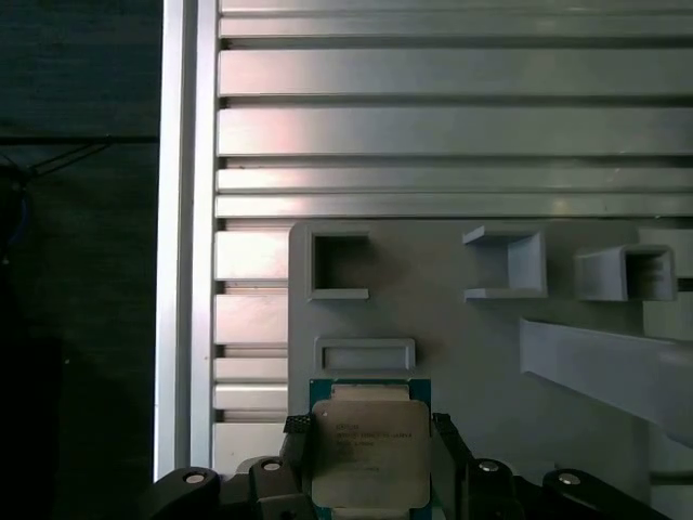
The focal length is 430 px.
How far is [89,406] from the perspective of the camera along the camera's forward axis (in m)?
1.08

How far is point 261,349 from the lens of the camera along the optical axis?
0.27 metres

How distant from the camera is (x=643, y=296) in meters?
0.24

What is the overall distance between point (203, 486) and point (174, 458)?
0.19 meters

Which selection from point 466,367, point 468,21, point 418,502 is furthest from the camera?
point 468,21

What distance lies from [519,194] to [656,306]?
11.1 centimetres

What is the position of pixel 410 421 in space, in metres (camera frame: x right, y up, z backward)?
(0.024, -0.056, -0.153)

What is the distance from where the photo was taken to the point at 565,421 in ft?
0.85

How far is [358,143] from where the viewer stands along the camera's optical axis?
0.28m

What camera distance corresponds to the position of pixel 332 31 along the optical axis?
0.28 m

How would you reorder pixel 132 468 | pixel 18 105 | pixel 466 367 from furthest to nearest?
pixel 18 105 > pixel 132 468 > pixel 466 367

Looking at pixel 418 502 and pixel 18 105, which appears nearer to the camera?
pixel 418 502

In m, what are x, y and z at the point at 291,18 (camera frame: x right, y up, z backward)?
(-0.035, 0.162, -0.282)

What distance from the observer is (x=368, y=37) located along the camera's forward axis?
0.28 meters

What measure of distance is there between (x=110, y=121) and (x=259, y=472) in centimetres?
128.7

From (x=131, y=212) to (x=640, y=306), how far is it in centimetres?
115.1

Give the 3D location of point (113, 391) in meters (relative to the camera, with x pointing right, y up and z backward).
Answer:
(-0.590, -0.325, -1.087)

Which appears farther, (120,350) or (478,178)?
(120,350)

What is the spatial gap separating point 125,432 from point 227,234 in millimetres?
1044

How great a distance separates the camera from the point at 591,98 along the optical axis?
277 mm

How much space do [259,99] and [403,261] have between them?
0.14m

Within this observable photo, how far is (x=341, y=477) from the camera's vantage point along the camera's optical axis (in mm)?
151

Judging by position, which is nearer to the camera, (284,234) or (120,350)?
(284,234)
